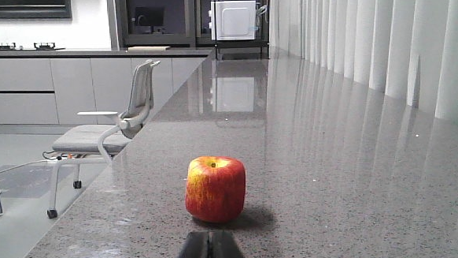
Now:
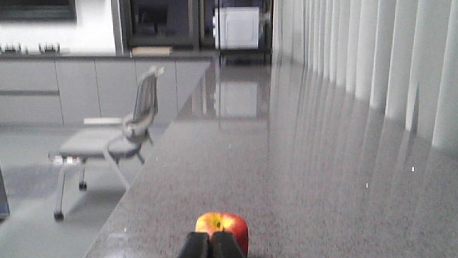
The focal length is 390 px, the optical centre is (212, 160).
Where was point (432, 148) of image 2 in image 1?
[435, 119]
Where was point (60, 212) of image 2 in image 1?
[53, 210]
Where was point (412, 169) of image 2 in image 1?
[416, 135]
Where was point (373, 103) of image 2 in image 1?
[372, 84]
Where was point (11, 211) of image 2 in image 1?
[3, 210]
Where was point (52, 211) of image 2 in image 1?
[45, 208]
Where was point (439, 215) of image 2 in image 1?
[448, 171]
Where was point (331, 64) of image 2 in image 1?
[329, 52]
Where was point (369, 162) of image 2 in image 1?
[371, 130]
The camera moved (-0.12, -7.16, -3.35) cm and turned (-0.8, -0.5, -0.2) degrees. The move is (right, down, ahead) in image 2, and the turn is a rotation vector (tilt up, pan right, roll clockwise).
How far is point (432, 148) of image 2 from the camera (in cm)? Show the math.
Match in image 1: (435, 119)
Lens distortion: small
With the camera's turn undone = (435, 119) rotated by (0.8, 0.5, 0.2) degrees = (440, 114)
Parallax in y = 114 − 148 = -34 px
Pixels from centre = 114 − 160 = -46 px
Depth = (focal length × move down − pixels from centre × move ahead) ÷ parallax = (390 × (-7.16) − (-46) × (-3.35)) ÷ (-34) = (-2792.4 − 154.1) ÷ (-34) = -2946.5 ÷ (-34) = 86.7 cm
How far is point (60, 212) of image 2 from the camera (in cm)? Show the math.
Match in image 1: (53, 210)
Lens distortion: small
With the camera's turn undone = (53, 210) rotated by (0.8, 0.5, 0.2) degrees = (57, 204)
Parallax in y = 204 − 212 = -8 px, too small to triangulate
Depth by eye ≈ 238.6 cm
